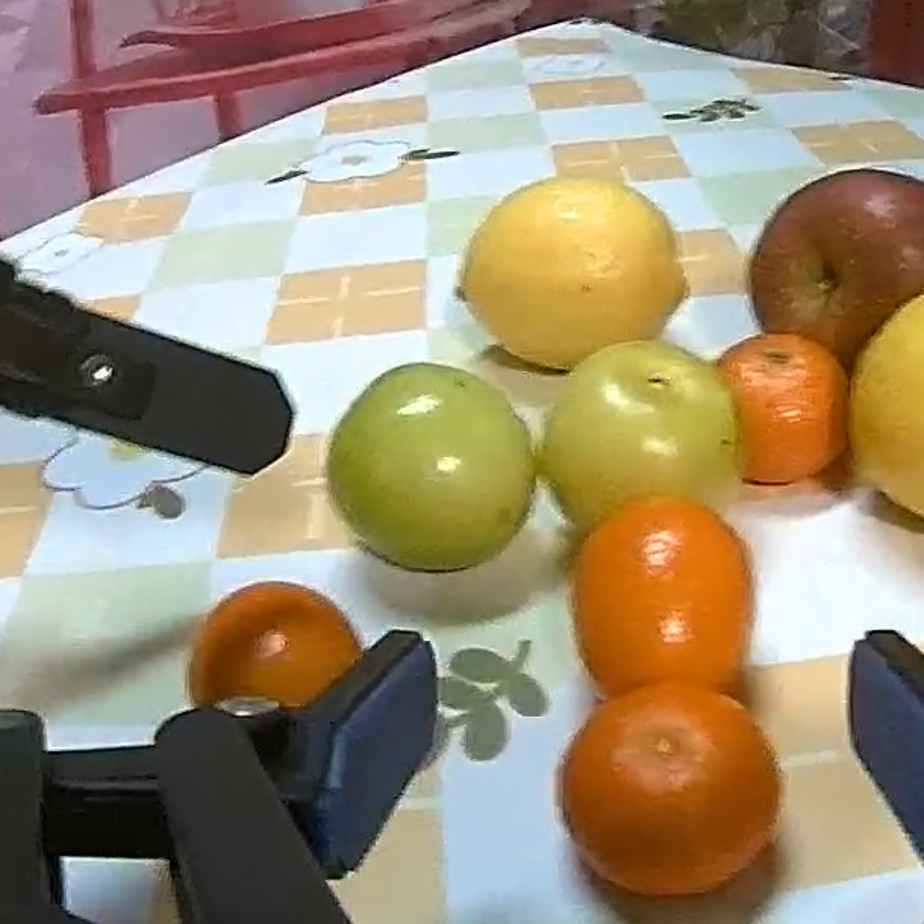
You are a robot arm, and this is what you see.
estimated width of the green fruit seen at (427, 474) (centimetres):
4.6
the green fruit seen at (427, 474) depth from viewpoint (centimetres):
23.5
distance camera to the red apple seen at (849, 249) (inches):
11.0
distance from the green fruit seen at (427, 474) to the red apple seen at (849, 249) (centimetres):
11.9
